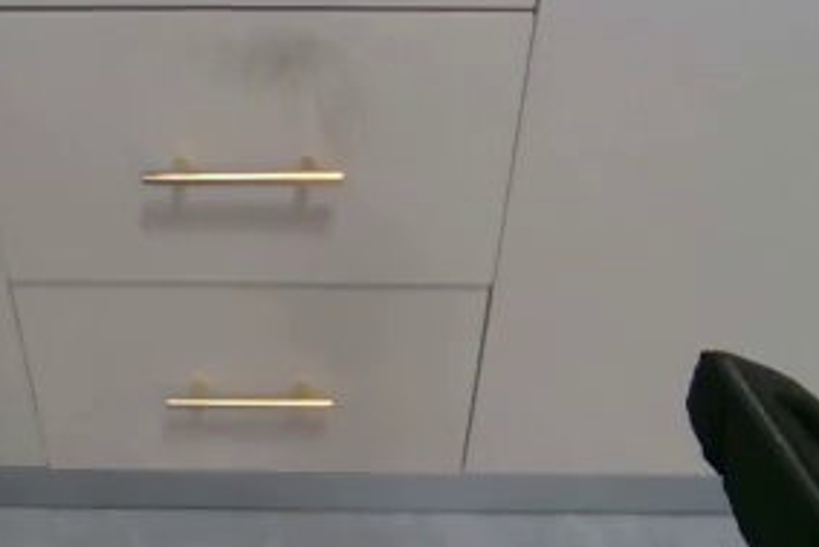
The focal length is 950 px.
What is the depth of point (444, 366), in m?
0.810
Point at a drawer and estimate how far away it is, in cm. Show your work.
Pixel: (377, 345)
Edges: (33, 379), (473, 379)
Size in the image = 473 - 33 = 440 px
True size ≈ 38.5 cm
Depth = focal length * true size / size in the image = 950 * 38.5 / 440 = 83.1 cm
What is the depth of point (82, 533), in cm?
97.5
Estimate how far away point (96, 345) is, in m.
0.805
